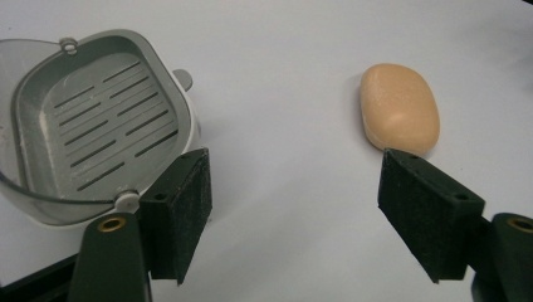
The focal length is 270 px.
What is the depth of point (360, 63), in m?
0.263
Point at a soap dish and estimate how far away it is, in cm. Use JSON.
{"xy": [94, 126], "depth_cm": 15.2}
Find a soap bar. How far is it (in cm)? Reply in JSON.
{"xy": [400, 107], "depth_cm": 19.4}
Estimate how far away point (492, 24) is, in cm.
33.9
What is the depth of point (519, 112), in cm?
24.0
